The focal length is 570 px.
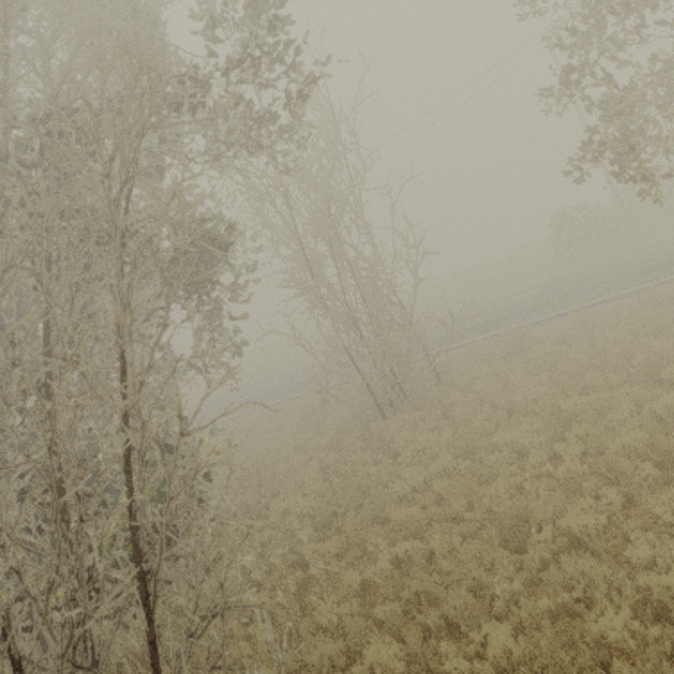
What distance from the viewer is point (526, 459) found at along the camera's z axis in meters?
11.0

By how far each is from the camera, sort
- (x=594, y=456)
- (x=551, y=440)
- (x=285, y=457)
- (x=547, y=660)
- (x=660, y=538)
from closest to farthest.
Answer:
1. (x=547, y=660)
2. (x=660, y=538)
3. (x=594, y=456)
4. (x=551, y=440)
5. (x=285, y=457)

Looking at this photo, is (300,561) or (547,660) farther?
(300,561)

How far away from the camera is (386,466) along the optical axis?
1352cm

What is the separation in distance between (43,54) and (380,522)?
33.9ft

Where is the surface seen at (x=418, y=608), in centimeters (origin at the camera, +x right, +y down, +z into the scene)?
(119, 394, 898)

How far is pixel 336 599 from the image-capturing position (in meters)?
9.00

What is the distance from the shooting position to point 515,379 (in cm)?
1551

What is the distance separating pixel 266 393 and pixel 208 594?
65.4ft

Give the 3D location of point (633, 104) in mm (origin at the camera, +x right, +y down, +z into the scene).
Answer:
(6208, -4900, 11752)

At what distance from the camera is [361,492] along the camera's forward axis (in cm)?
1340

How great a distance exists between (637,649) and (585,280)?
735 inches

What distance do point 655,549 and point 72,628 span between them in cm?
672

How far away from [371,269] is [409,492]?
744cm

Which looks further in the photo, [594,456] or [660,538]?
[594,456]

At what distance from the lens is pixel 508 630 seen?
7127 millimetres

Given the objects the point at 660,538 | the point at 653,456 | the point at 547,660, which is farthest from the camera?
the point at 653,456

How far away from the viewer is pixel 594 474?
9552 millimetres

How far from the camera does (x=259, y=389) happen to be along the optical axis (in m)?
33.0

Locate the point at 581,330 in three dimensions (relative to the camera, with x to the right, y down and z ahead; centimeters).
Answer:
(743, -29, 1779)

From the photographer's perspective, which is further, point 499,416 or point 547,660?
point 499,416

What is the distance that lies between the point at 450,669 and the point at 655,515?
354 centimetres
